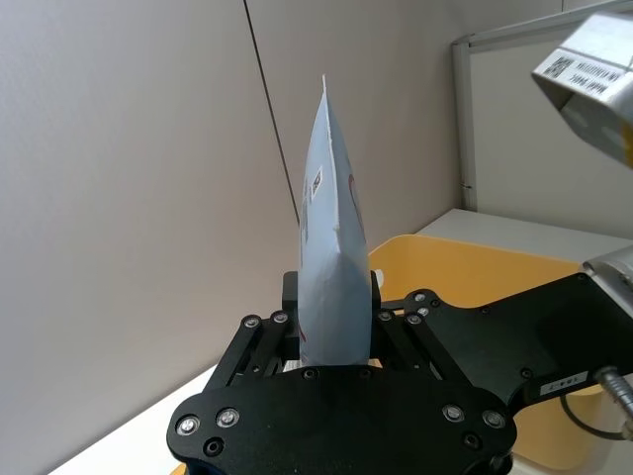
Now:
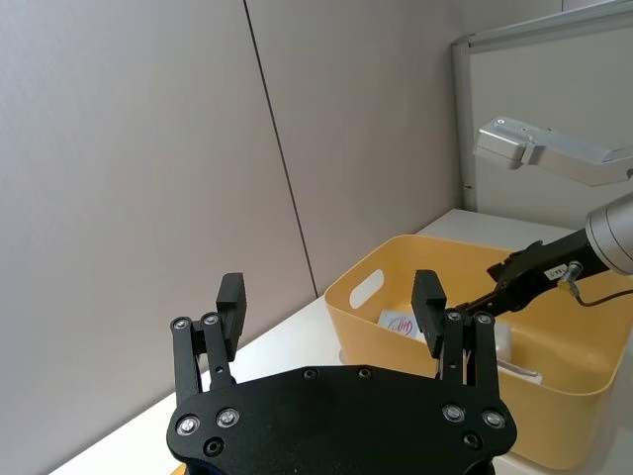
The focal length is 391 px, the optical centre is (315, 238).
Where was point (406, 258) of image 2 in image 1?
[404, 258]
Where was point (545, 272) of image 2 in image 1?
moved
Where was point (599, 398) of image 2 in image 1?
[598, 399]
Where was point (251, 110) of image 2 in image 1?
[251, 109]
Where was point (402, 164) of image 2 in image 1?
[401, 164]
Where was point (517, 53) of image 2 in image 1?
[517, 53]
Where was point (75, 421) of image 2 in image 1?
[75, 420]
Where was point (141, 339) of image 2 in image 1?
[141, 339]
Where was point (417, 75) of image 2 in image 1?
[417, 75]
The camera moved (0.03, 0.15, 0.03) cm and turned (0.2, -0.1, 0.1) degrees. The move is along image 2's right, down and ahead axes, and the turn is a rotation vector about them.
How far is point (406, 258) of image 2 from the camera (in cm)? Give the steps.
In image 1: (404, 258)
Lens distortion: small
With the camera's turn undone = (404, 258) rotated by (-0.2, 0.1, -0.1) degrees = (405, 259)
Disparity in x = 405 - 406 = -1 px, too small to triangulate
Estimated depth ~ 59.4 cm
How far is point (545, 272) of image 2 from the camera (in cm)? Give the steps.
In image 1: it moved, so can't triangulate
Estimated depth ~ 34.2 cm
